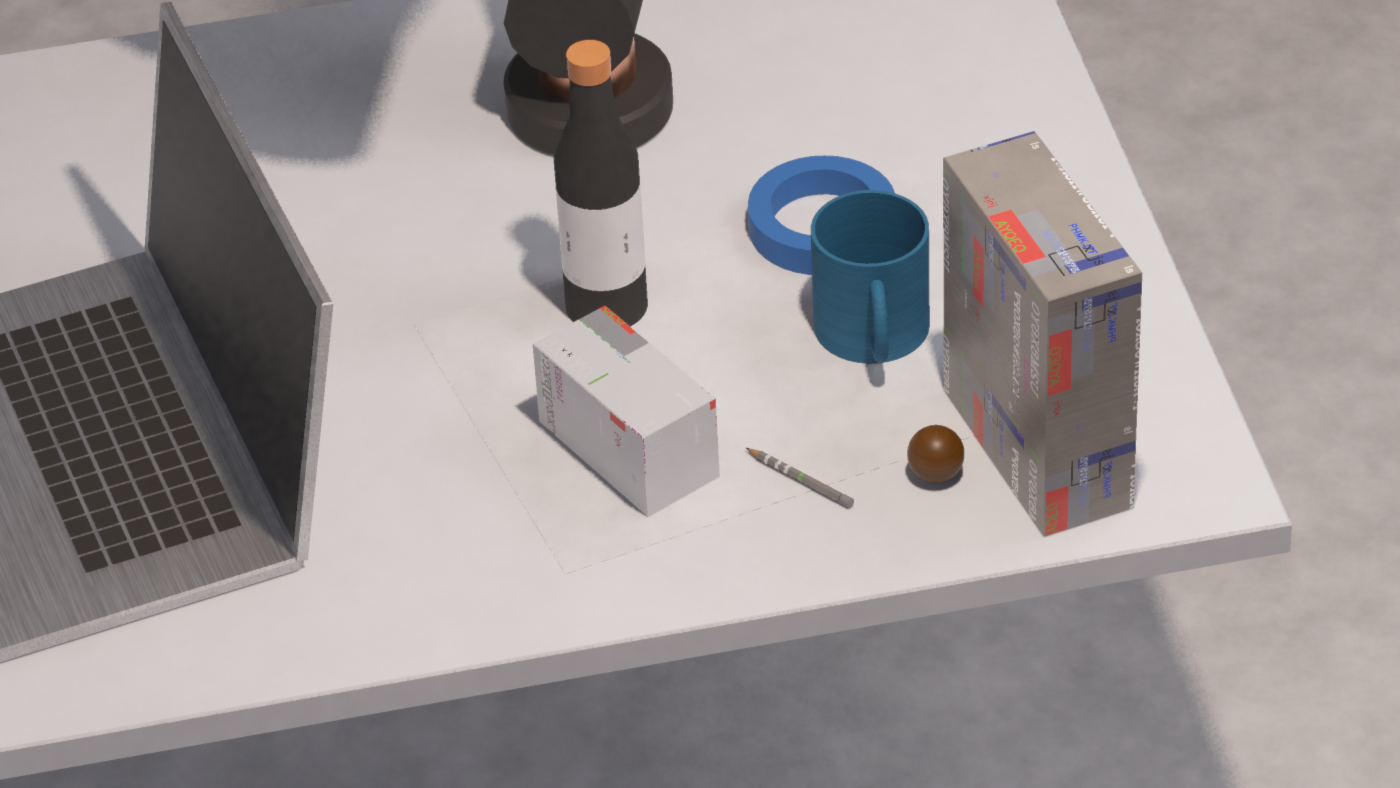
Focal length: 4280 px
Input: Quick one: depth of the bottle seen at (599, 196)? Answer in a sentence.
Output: It's 3.00 m away.
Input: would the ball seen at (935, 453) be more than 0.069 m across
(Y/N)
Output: N
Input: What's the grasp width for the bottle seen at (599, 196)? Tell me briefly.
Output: 0.06 m wide.
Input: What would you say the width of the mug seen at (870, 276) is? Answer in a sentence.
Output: I'd estimate 0.08 m.
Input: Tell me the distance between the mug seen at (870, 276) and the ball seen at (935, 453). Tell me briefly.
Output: Best guess: 0.15 m.
